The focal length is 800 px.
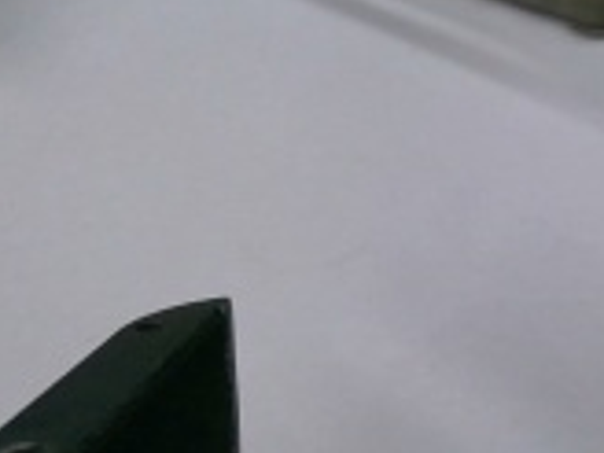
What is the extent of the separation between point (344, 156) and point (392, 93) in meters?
0.027

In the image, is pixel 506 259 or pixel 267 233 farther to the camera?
pixel 267 233

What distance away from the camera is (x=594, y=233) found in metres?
0.169

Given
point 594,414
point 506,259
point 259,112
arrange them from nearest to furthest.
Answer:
point 594,414, point 506,259, point 259,112

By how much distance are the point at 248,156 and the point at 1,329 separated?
0.071 meters

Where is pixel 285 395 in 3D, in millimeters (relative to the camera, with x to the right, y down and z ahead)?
(-3, 34, 162)

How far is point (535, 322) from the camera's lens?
15.7cm

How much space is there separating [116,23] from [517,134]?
0.152 meters

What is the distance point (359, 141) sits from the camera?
0.213 metres

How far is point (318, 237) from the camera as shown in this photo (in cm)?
19.1

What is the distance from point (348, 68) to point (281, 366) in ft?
0.342

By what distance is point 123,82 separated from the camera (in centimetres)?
26.2

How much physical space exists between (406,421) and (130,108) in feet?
0.462

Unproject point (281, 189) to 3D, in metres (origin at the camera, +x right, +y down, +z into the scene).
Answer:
(-0.004, -0.009, 0.206)

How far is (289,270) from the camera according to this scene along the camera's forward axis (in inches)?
7.34

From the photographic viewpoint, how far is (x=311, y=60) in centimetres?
24.5

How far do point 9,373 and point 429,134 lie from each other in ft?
0.367

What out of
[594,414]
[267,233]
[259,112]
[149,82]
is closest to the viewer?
[594,414]

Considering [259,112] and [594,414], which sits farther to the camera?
[259,112]

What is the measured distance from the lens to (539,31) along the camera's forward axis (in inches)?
8.94

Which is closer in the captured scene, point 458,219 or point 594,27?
point 458,219

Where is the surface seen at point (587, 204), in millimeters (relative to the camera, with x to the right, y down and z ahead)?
(65, -5, 175)

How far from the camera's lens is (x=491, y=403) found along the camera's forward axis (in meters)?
0.146
